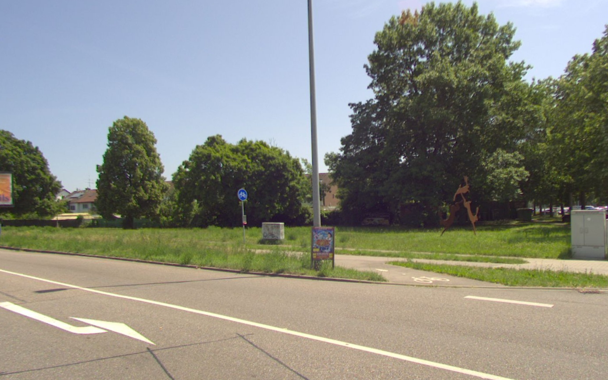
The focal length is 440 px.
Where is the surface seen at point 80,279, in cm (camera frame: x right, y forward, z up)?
(-585, 1163, -229)

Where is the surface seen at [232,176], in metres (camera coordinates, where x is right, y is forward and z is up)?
(-7.44, 46.44, 1.33)

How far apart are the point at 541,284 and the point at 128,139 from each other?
5784cm

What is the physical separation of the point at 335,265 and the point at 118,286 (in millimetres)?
5568

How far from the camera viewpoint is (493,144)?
44138mm

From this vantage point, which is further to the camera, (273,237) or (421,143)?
(421,143)

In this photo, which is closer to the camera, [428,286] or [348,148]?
[428,286]

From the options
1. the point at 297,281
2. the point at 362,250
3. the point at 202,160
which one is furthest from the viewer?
the point at 202,160

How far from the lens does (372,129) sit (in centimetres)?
4230

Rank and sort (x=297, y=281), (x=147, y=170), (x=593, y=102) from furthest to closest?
(x=147, y=170) → (x=593, y=102) → (x=297, y=281)

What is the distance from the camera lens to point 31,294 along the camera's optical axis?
9205 mm

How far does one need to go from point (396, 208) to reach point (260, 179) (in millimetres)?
17372

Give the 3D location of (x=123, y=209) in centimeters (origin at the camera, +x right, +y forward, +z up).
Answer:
(-2323, 5718, -248)

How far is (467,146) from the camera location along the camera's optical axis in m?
37.7

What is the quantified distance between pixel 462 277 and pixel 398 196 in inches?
1058

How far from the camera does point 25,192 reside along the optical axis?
7321cm

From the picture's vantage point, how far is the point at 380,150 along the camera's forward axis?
4267 centimetres

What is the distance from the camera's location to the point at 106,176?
5850cm

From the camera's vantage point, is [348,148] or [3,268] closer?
[3,268]

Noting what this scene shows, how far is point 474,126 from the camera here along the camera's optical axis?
40568mm

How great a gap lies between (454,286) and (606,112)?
61.4ft

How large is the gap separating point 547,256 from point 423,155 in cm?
2196

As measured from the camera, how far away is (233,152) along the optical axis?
162 ft
